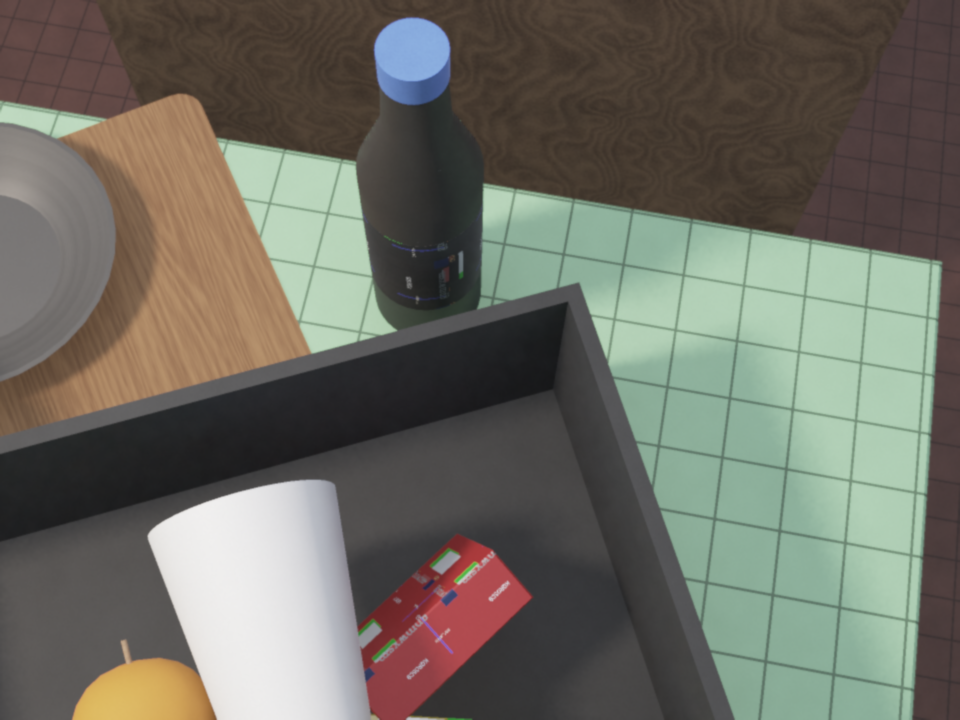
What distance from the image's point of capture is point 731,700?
0.660 meters

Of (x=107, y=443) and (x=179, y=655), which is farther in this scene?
(x=179, y=655)

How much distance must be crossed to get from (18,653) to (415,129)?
337mm

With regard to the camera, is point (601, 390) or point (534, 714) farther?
point (534, 714)

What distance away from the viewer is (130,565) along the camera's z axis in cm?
67.9

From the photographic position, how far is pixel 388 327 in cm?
73.3

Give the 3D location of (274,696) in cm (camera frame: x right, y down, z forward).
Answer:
(-8.2, 13.5, 52.7)

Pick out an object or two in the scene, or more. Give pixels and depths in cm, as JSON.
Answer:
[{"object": "box", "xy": [435, 625], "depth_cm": 59.0}]

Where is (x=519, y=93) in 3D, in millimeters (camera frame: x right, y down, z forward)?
(37, -249, 1227)

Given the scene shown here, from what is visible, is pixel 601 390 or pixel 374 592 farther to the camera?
pixel 374 592

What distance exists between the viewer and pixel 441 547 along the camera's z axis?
0.684 meters

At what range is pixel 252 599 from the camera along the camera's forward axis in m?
0.533

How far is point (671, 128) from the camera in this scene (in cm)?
123.3

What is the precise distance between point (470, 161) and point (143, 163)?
0.260m

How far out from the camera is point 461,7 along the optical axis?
1.122 m

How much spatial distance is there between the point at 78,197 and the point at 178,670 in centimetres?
30.6

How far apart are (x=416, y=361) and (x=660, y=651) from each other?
0.583 feet

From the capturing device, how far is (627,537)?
62.0 cm
